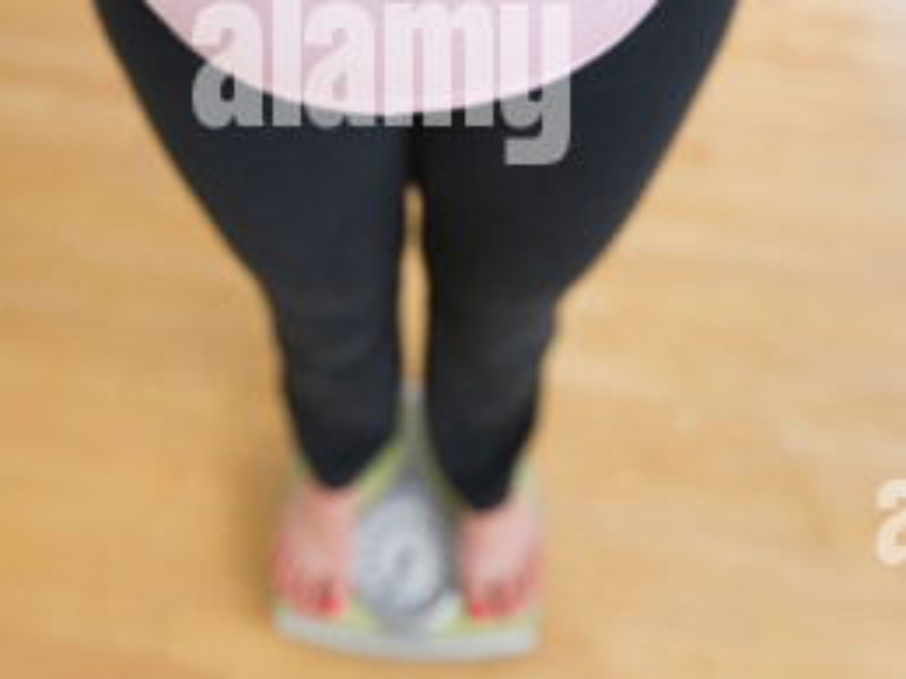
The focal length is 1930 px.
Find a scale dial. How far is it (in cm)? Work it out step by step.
Position in the image: (407, 558)
Endpoints: (404, 481), (411, 624)
Size in the image = √((411 − 404)² + (624 − 481)²) = 143 px
Real size ≈ 14.3 cm
Depth = focal length × real size ÷ size in the image = 1930 × 14.3 ÷ 143 = 193.0 cm
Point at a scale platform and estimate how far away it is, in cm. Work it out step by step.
Position in the image: (411, 565)
Endpoints: (404, 390), (418, 659)
Size in the image = √((418 − 404)² + (659 − 390)²) = 269 px
Real size ≈ 26.7 cm
Depth = focal length × real size ÷ size in the image = 1930 × 26.7 ÷ 269 = 191.6 cm
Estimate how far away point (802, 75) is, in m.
2.265
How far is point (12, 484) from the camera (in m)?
1.988
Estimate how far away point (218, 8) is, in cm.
120.5
